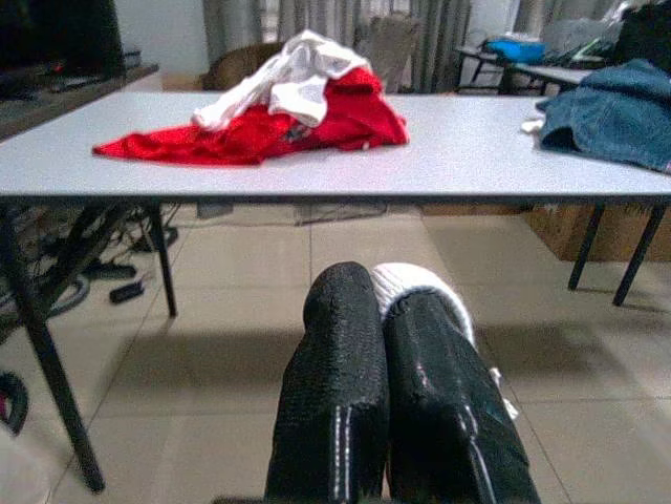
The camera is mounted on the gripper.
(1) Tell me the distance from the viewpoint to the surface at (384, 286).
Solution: 8.3 centimetres
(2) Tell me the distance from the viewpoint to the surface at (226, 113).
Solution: 69.3 centimetres
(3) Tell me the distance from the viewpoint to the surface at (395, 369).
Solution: 6.7 centimetres
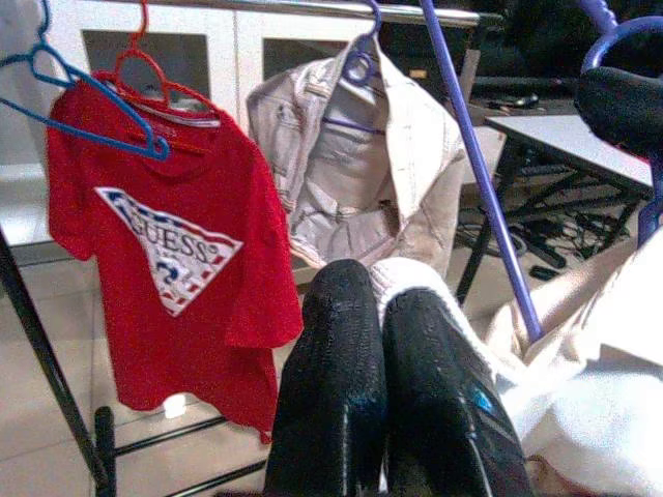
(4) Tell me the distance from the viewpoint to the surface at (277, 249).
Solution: 50.7 centimetres
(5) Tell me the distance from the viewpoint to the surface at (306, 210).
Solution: 73.1 centimetres
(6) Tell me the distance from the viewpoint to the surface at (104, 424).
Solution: 92.4 centimetres
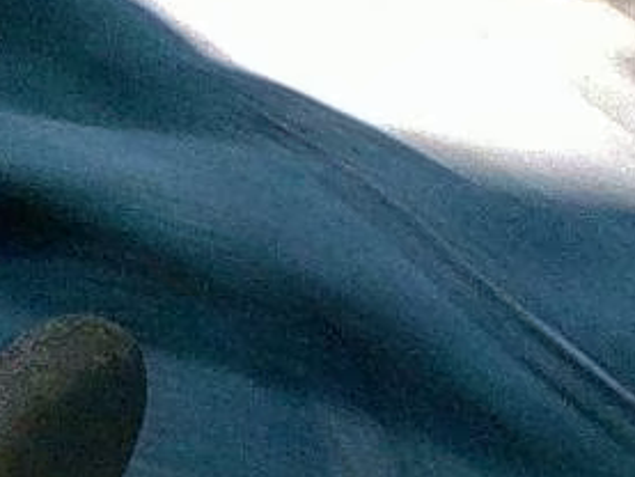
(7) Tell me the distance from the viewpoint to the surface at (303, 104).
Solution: 21.5 centimetres
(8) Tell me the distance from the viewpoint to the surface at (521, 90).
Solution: 26.9 centimetres
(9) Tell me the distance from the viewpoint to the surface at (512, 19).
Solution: 29.2 centimetres
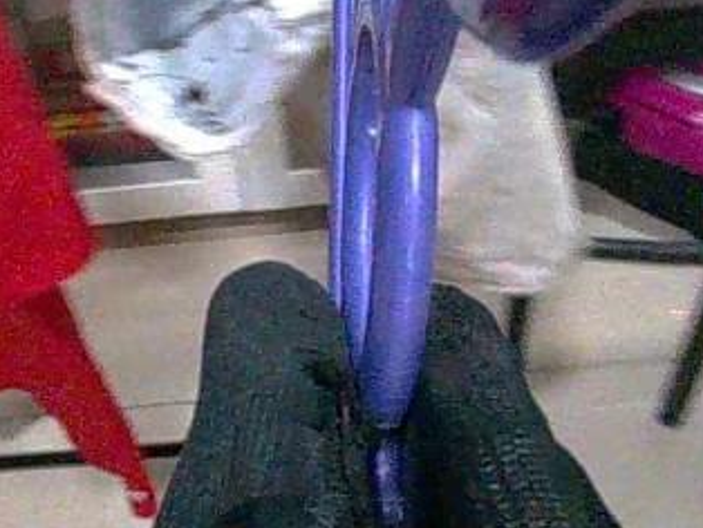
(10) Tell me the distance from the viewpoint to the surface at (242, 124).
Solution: 54.0 centimetres
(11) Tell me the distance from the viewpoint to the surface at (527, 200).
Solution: 59.7 centimetres
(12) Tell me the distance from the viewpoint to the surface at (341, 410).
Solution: 7.0 centimetres
